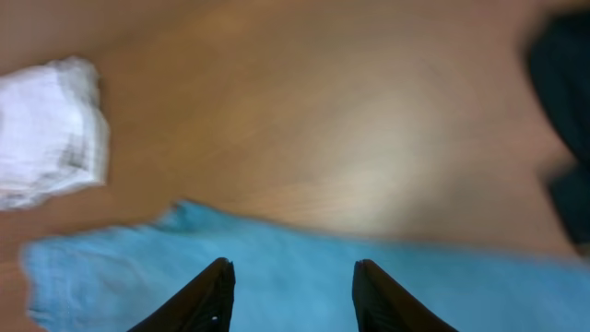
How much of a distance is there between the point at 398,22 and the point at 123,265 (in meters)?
0.636

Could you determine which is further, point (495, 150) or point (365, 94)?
point (365, 94)

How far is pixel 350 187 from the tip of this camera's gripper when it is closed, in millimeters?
359

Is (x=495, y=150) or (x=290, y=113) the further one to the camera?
(x=290, y=113)

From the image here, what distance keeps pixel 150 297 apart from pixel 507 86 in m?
0.654

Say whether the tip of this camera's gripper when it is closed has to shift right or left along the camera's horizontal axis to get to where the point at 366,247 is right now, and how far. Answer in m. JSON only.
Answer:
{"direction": "right", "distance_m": 0.106}

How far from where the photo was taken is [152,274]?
21.09 inches

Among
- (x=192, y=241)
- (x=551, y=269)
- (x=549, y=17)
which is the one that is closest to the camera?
(x=551, y=269)

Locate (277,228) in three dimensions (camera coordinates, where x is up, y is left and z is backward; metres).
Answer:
(-0.100, 0.023, -0.472)

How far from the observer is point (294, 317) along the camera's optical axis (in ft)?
1.466

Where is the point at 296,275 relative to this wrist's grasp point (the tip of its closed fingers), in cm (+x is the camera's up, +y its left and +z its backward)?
(-13.3, -0.6, -35.9)

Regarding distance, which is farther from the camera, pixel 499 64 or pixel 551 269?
pixel 499 64

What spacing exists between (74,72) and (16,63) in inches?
4.90

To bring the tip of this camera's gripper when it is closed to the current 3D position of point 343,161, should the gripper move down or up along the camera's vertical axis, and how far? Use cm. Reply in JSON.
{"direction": "up", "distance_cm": 3.9}

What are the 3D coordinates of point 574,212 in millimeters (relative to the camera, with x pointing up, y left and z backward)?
(-57, -338, -355)

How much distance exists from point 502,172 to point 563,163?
0.214 ft

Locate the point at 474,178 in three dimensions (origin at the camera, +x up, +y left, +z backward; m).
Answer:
(-0.018, -0.241, -0.393)

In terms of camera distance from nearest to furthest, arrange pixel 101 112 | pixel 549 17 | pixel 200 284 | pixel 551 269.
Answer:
pixel 200 284
pixel 551 269
pixel 549 17
pixel 101 112

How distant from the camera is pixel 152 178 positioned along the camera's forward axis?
0.562 meters

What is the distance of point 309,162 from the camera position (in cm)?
46.9

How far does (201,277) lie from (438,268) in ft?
1.310

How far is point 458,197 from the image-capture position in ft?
1.301

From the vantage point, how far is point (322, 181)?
0.459m

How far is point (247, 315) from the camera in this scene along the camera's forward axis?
471mm

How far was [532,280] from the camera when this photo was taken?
0.360 m

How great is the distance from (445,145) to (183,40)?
1.648 ft

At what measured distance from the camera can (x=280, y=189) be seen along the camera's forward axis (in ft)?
1.568
